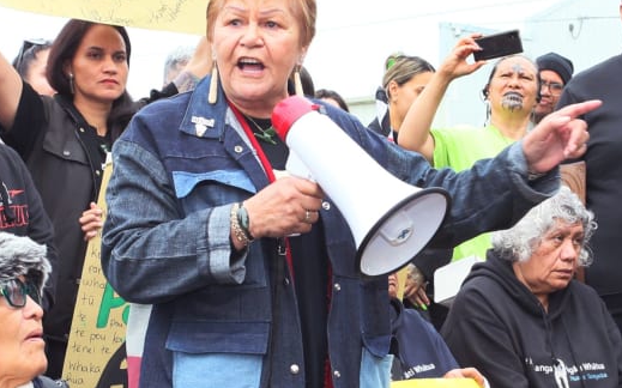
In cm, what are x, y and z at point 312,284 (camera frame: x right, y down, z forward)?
(0, 21, 290)

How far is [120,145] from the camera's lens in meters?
2.93

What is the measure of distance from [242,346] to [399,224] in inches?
18.0

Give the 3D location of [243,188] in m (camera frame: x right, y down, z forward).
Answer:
(-0.15, -0.01, 2.85)

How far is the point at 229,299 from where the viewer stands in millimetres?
2779

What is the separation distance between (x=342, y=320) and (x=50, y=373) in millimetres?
1824

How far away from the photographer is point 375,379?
2916mm

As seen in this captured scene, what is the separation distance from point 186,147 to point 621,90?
9.84 ft

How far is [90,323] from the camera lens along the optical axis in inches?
166

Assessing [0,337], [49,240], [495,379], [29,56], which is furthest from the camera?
[29,56]

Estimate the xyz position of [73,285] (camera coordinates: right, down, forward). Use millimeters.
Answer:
(-841, 326, 4382)

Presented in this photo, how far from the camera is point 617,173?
5.34 metres

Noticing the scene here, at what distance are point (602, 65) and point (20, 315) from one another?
3.43 meters

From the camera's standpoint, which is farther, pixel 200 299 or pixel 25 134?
pixel 25 134

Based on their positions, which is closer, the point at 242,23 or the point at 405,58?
the point at 242,23

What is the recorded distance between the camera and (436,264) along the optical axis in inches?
242

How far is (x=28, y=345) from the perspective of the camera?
2765mm

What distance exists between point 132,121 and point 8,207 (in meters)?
1.23

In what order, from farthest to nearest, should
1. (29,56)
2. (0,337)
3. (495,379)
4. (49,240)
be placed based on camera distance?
1. (29,56)
2. (495,379)
3. (49,240)
4. (0,337)

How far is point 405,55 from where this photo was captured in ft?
21.9

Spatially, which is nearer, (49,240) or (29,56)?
(49,240)

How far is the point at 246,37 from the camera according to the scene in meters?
2.89

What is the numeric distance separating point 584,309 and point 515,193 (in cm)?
261
